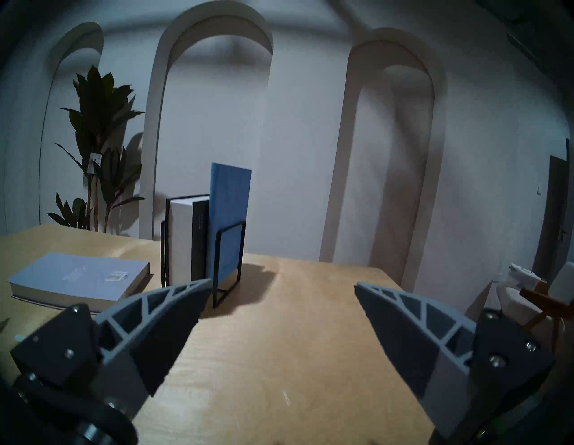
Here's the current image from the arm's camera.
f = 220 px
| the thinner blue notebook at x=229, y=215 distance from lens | 38 centimeters |
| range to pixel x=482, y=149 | 142 centimeters |
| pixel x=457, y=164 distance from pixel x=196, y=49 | 211 centimeters |
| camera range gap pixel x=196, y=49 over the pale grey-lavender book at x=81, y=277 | 109 centimeters |
